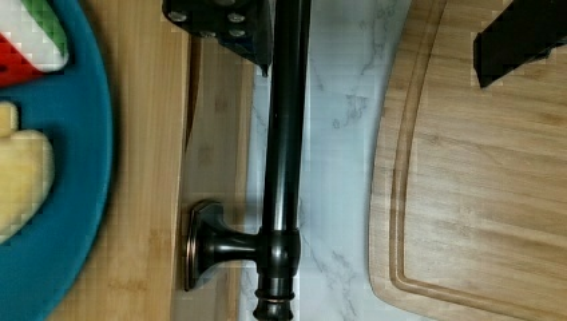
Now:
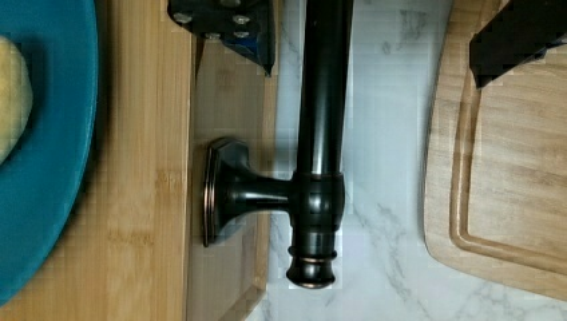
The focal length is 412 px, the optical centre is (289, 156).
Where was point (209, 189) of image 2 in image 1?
[191, 242]
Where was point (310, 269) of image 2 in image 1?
[273, 308]
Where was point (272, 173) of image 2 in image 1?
[242, 226]
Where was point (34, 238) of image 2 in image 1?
[49, 286]
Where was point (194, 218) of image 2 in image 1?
[179, 268]
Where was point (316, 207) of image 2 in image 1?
[277, 257]
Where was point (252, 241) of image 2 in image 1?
[225, 286]
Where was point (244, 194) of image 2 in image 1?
[219, 247]
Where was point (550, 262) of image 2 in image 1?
[470, 300]
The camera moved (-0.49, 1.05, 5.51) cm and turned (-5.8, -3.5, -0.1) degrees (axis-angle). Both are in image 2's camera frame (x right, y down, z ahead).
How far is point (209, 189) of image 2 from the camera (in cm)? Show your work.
In image 1: (191, 242)
Lens distortion: small
With the camera's turn undone = (191, 242) rotated by (5.8, 3.5, 0.1) degrees = (218, 198)
Disparity in x = 218 − 209 = 9 px, too small to triangulate
Depth by eye ≈ 18.8 cm
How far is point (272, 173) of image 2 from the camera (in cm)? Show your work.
In image 1: (242, 226)
Lens distortion: small
With the camera's turn undone = (242, 226) rotated by (5.8, 3.5, 0.1) degrees = (268, 183)
Disparity in y = 183 − 173 = 10 px
Pixels from centre = 183 − 156 = 27 px
Depth = (focal length × move down − pixels from centre × move ahead) ÷ disparity = (412 × 1.05 − 27 × 5.51) ÷ 10 = (432.6 − 148.77) ÷ 10 = 283.83 ÷ 10 = 28.4 cm
